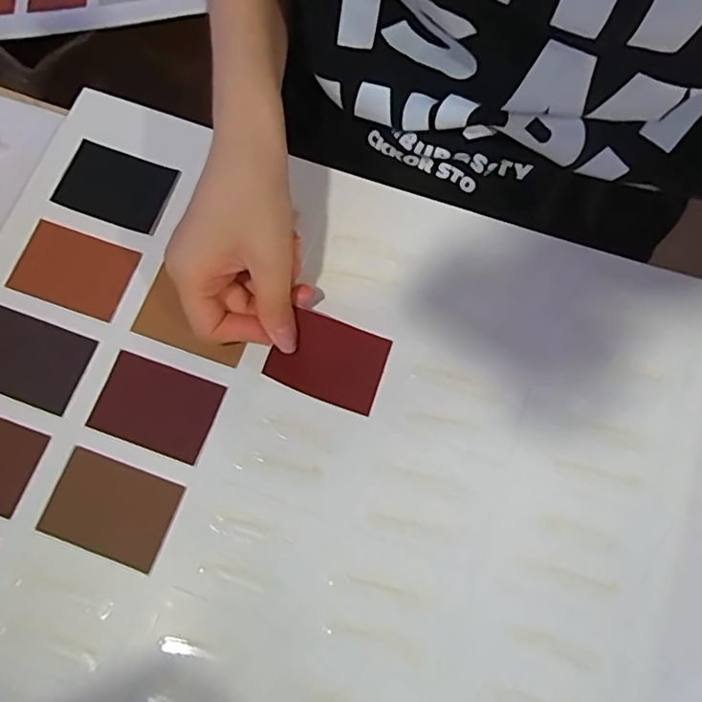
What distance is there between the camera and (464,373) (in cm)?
32.5

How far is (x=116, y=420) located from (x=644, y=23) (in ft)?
1.031

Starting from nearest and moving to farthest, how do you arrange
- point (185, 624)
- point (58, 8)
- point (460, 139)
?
point (185, 624) → point (460, 139) → point (58, 8)

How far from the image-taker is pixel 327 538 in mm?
301

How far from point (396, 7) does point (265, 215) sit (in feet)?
0.415

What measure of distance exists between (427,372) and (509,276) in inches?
3.17

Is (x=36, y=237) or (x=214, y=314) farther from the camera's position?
(x=36, y=237)

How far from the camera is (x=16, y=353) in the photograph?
0.323 meters

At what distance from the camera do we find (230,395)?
12.50 inches

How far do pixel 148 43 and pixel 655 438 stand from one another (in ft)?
2.212

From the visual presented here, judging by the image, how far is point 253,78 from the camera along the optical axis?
0.916 feet

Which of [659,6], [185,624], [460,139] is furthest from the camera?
[460,139]

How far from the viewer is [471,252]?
0.343 meters

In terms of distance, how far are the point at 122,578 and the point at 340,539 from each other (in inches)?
4.60

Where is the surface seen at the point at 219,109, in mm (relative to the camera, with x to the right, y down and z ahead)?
(-69, -127, 288)

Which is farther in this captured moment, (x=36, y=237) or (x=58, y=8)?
(x=58, y=8)

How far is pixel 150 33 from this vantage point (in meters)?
0.646

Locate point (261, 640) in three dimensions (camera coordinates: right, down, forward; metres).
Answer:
(-0.047, 0.152, 0.288)

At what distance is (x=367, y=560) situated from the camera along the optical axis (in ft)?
0.982

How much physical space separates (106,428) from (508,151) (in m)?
0.286

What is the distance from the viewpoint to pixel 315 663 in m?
0.287

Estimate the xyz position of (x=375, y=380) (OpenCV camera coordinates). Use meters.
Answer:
(0.014, 0.017, 0.321)

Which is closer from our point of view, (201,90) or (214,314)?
(214,314)
